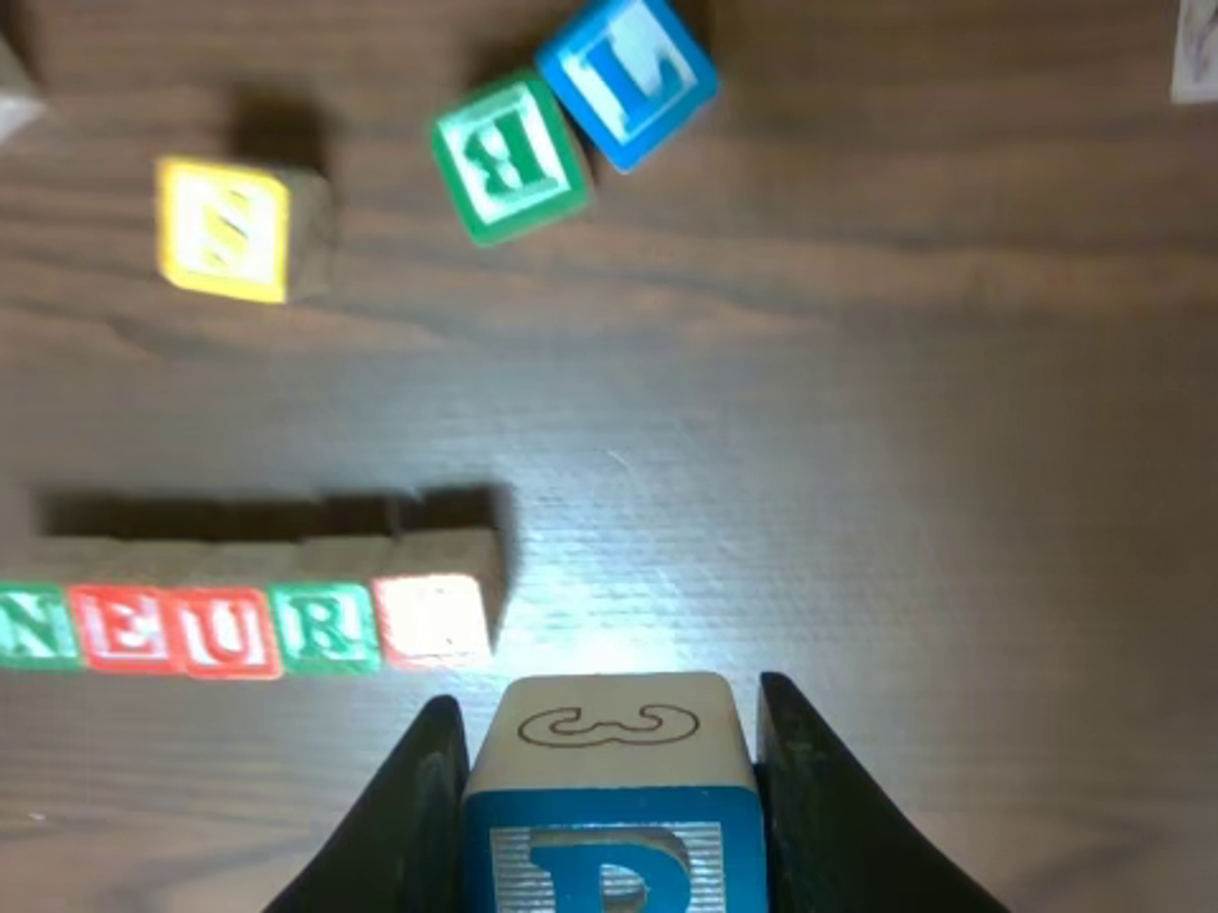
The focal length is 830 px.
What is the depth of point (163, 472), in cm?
25.7
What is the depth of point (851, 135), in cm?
21.0
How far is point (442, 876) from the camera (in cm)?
7.8
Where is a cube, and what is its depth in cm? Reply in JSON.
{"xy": [612, 810], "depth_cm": 7.9}
